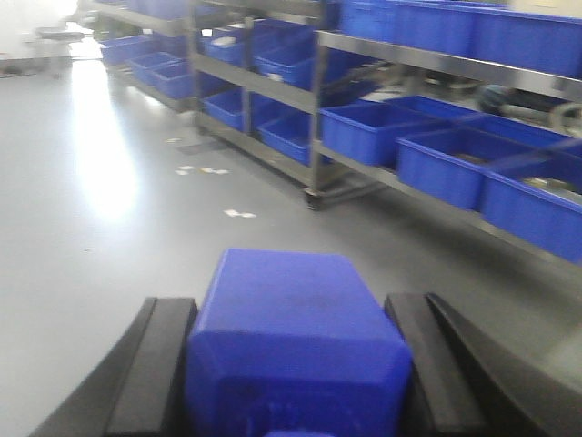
Measured from the camera, the point at 476,309 is 1.6 metres away.
Measured from the camera, the point at 431,251 is 2.0 metres away.
Measured from the camera, the point at 125,320 is 1.5 metres away.
Measured from the camera, the point at 173,286 is 1.7 metres away.
Measured from the camera, the point at 39,159 is 2.7 metres away.
Measured from the camera, the point at 313,115 is 2.2 metres away.
